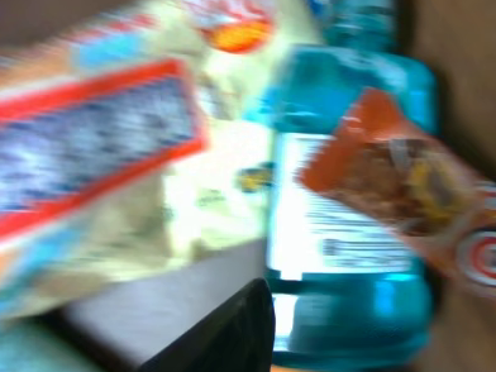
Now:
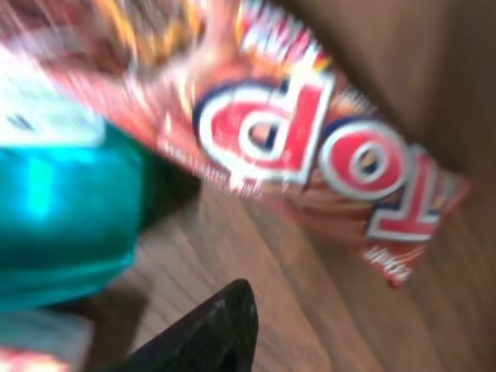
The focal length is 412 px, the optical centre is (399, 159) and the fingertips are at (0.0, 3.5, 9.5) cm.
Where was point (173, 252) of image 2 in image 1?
[435, 343]
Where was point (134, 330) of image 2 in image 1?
out of view
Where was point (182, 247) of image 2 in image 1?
[440, 340]
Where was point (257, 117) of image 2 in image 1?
[493, 249]
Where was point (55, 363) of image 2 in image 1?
out of view
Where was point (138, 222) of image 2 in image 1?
[427, 318]
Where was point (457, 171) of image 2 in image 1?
out of view
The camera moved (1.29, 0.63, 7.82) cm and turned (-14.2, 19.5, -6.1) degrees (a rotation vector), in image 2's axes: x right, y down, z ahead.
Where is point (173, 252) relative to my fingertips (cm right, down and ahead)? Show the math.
Match in image 1: (435, 343)
Lens distortion: small
Corrected for the turn = (435, 343) rotated by (14.2, -19.5, 6.1) degrees = (281, 229)
Shift in x = 281 - 173 = 108 px
Pixels from centre = 281 - 399 = -118 px
Depth = (focal length * move right - pixels from centre * move ahead) / shift = (412 * 1.29 - (-118) * 7.82) / 108 = (531.48 - (-922.76)) / 108 = 1454.24 / 108 = 13.5 cm
Right of the camera = (x - centre x) * depth / focal length = (173 - 399) * 13.5 / 412 = -7.4 cm
Down from the camera = (y - centre y) * depth / focal length = (252 - 159) * 13.5 / 412 = 3.0 cm
From the fingertips = (right, down, depth) - fingertips = (-7.4, 3.0, 13.5) - (0.0, 3.5, 9.5) = (-7.4, -0.5, 4.0) cm
Would closing now pinch that exact spot? no
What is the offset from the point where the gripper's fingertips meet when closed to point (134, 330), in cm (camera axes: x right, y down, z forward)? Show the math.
Match in image 1: out of view, so can't triangulate
Estimated depth ≈ 13.2 cm
Right of the camera ≈ -8.6 cm
Down from the camera ≈ 5.6 cm
From the fingertips = (right, down, depth) - fingertips = (-8.6, 5.6, 13.2) - (0.0, 3.5, 9.5) = (-8.6, 2.1, 3.7) cm
Would closing now pinch that exact spot? no
